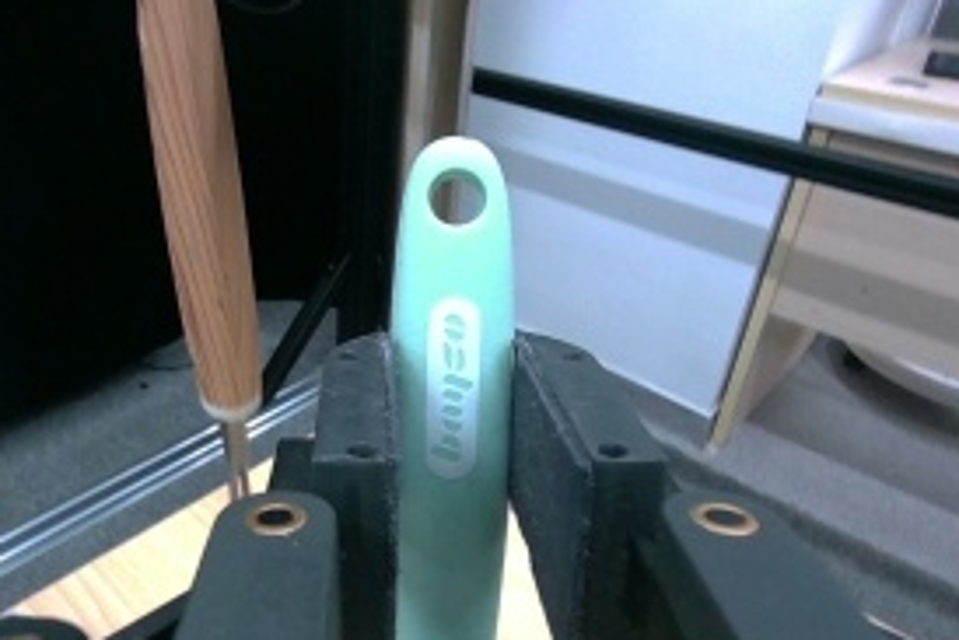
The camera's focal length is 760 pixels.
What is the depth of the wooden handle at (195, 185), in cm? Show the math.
Actual size ~ 1.8 cm
Endpoints: (158, 190), (241, 179)
Size in pixels = sqrt((241 - 158)**2 + (190 - 179)**2) = 84 px
Depth = focal length * actual size / size in pixels = 760 * 1.8 / 84 = 16.3 cm
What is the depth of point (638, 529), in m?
0.074
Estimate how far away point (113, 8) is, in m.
1.256
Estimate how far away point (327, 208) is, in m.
1.704
